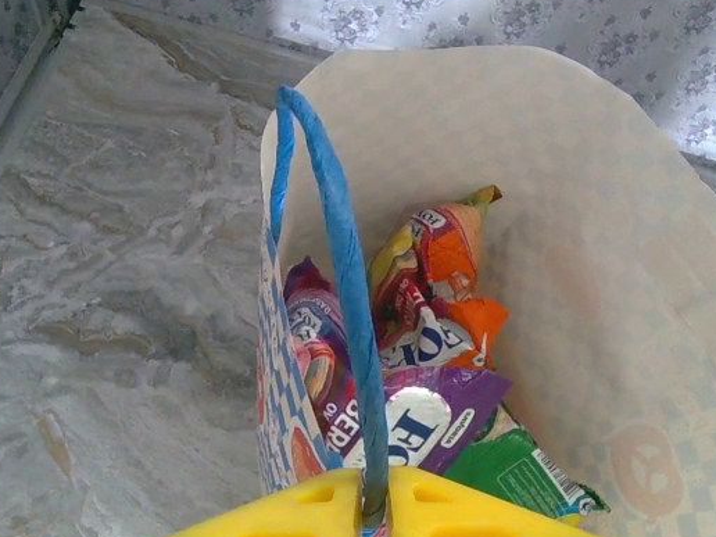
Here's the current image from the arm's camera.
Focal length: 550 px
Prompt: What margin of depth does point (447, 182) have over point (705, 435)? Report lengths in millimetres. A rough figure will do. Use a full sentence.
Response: Subtracting the depth of point (705, 435) from that of point (447, 182) gives 75 mm.

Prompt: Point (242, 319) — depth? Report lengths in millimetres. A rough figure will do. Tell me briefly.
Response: The distance from the camera to point (242, 319) is 454 mm.

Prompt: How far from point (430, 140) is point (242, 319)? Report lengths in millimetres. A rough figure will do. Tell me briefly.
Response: Going straight from point (242, 319) to point (430, 140) covers 230 mm.

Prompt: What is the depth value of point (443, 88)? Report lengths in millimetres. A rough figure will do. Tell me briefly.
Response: Point (443, 88) appears at a camera distance of 275 mm.

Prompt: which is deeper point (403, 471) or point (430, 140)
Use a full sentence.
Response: Given point (403, 471) and point (430, 140), the farther one from the lens is point (430, 140).

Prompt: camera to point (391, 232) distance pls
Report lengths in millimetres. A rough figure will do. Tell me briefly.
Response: Point (391, 232) lies at roughly 370 mm from the camera.

